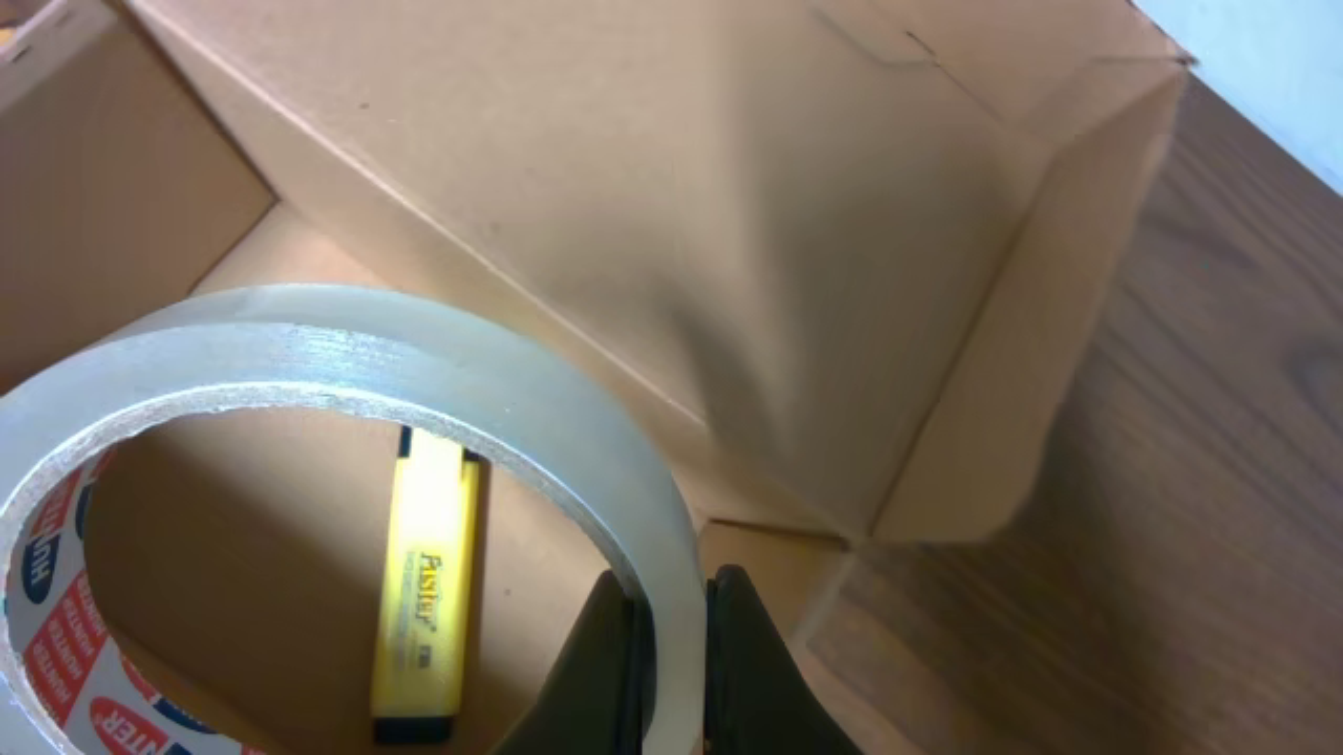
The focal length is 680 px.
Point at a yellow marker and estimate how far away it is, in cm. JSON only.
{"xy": [435, 489], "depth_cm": 20.7}
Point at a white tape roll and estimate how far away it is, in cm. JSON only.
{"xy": [366, 353], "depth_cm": 7.5}
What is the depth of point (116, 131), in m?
0.151
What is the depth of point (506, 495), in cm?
22.4
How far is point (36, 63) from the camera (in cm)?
12.8
